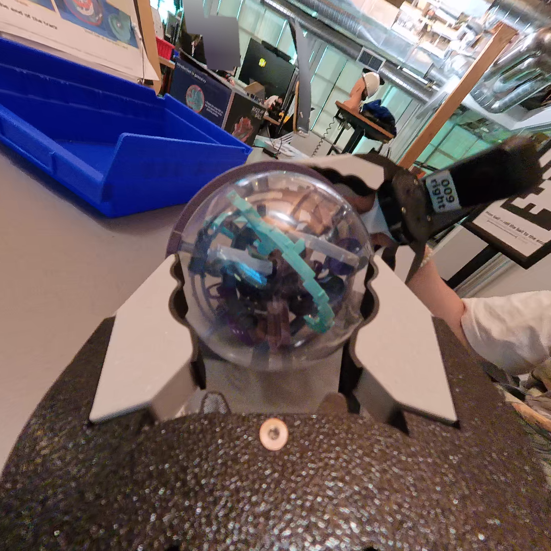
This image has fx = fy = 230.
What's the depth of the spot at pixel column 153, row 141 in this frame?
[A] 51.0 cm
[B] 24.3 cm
B
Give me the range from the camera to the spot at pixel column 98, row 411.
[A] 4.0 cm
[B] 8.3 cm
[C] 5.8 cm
C
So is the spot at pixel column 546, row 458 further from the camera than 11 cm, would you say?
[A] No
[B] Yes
B
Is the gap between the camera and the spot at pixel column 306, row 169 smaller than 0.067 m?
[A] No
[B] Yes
A
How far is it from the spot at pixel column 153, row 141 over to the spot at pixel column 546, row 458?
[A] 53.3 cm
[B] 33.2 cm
A
